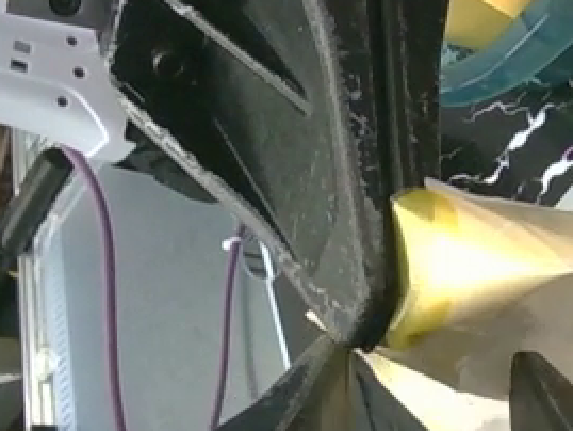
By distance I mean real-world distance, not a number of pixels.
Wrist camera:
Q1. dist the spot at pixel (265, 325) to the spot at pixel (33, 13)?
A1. Roughly 0.464 meters

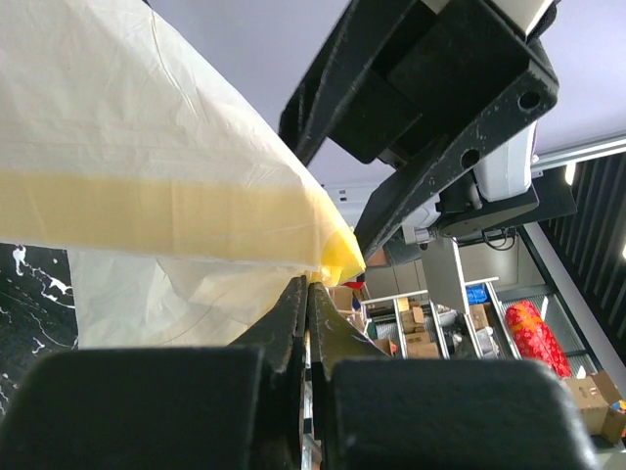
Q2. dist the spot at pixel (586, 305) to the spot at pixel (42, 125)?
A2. Roughly 4.933 meters

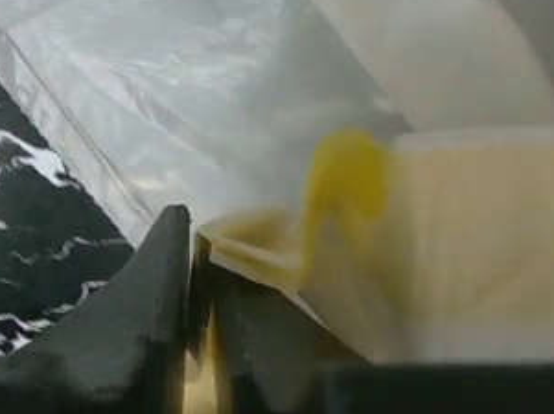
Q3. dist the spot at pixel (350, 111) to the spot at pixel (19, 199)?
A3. Roughly 0.097 meters

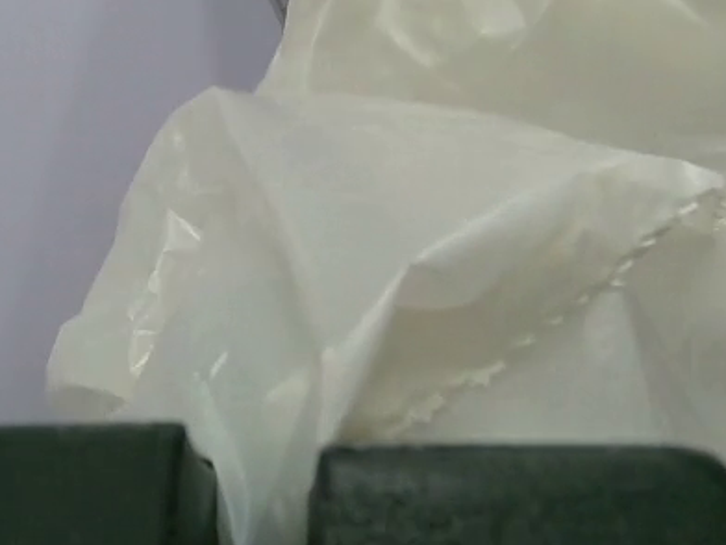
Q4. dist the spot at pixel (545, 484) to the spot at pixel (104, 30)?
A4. Roughly 0.760 meters

